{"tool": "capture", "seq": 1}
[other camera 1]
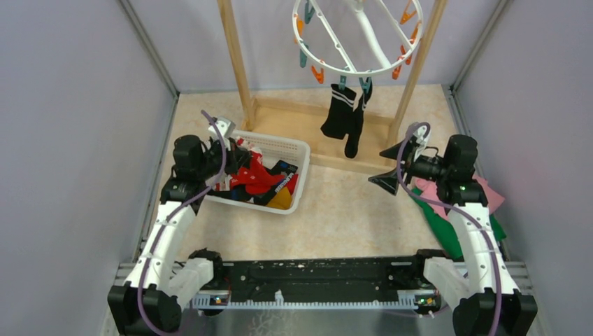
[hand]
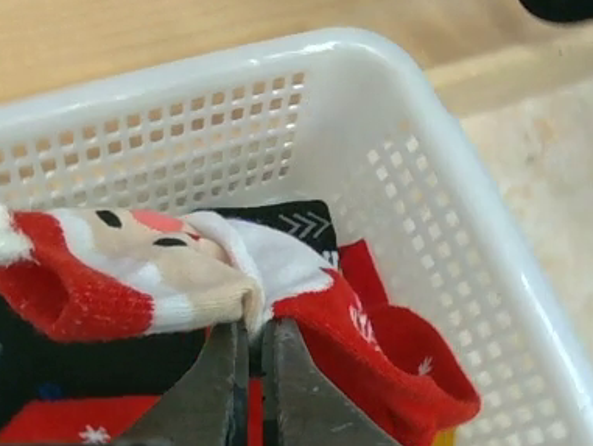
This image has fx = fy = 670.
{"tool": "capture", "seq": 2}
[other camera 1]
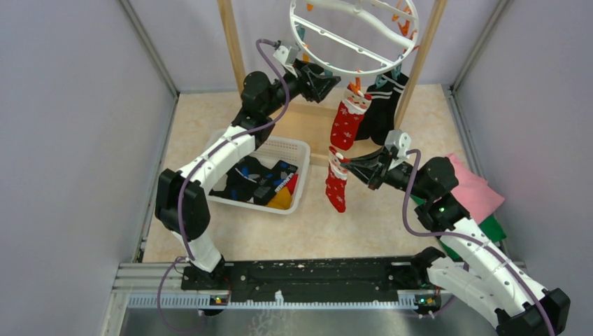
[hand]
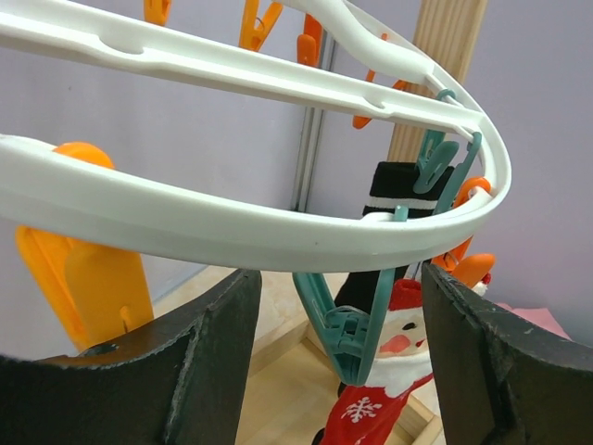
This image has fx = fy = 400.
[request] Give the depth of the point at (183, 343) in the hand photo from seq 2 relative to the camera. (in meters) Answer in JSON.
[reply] {"value_m": 0.083}
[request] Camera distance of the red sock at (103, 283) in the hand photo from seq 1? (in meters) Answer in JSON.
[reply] {"value_m": 0.125}
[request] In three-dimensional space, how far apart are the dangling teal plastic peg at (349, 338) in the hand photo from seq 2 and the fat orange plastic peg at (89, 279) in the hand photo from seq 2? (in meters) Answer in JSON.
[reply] {"value_m": 0.086}
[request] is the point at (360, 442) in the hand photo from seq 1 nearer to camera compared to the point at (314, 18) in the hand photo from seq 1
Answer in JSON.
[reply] {"value": true}
